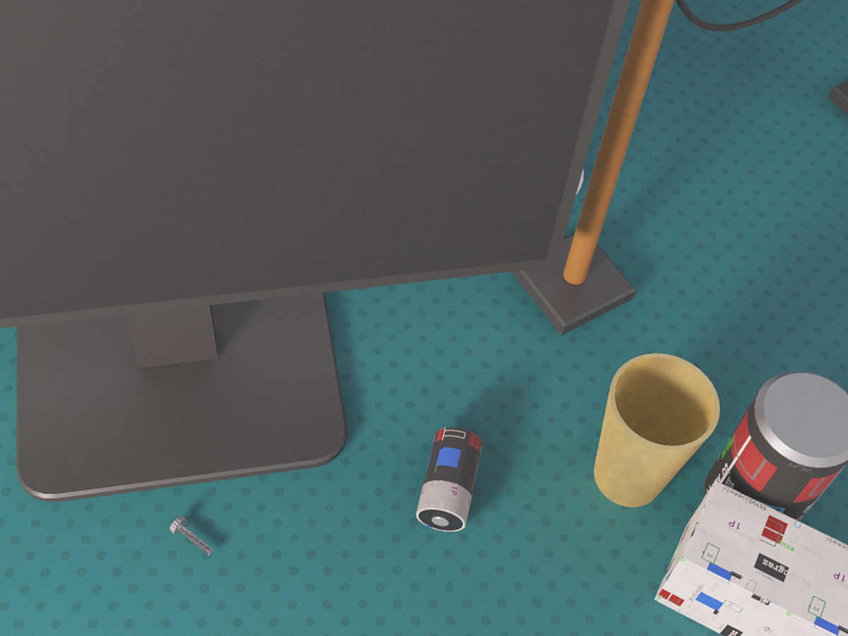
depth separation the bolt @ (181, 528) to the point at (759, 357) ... 11.4 cm
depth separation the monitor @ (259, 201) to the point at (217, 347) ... 15.6 cm
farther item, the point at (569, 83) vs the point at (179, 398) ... the point at (179, 398)
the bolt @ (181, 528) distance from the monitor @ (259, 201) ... 22.7 cm
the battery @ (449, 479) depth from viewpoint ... 75.7 cm
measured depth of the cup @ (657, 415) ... 78.0 cm
